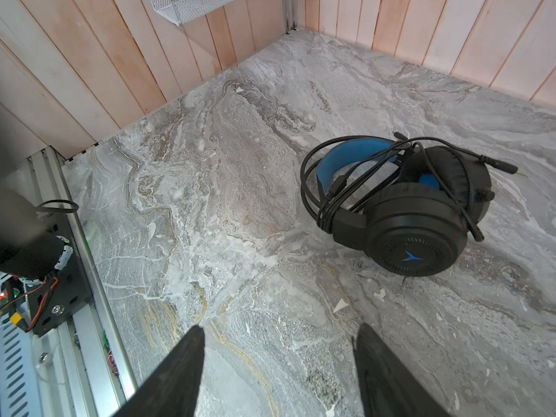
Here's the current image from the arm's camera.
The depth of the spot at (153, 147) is 0.476 meters.
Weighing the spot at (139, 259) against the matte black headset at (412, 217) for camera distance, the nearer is the matte black headset at (412, 217).
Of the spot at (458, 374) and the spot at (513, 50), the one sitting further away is the spot at (513, 50).
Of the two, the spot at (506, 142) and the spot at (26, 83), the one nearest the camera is the spot at (506, 142).
